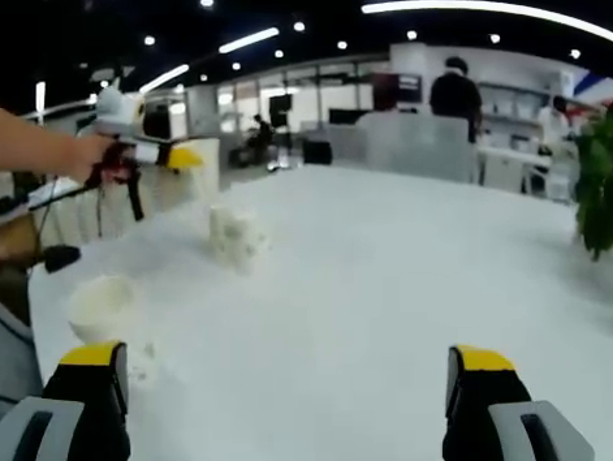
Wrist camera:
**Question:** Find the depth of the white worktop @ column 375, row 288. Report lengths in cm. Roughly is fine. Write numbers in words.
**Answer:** Thirty-six centimetres.

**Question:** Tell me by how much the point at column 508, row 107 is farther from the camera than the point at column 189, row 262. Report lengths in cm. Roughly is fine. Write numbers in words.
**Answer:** Two hundred ninety-five centimetres.

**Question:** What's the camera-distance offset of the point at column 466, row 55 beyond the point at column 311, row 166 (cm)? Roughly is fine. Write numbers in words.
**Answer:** Two hundred twenty-four centimetres.

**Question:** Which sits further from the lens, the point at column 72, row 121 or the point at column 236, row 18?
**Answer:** The point at column 72, row 121.

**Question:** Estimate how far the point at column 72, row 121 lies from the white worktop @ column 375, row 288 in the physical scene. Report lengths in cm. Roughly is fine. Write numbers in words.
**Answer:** Six hundred seventy-eight centimetres.

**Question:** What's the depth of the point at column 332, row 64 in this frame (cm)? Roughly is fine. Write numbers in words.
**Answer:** Five hundred six centimetres.

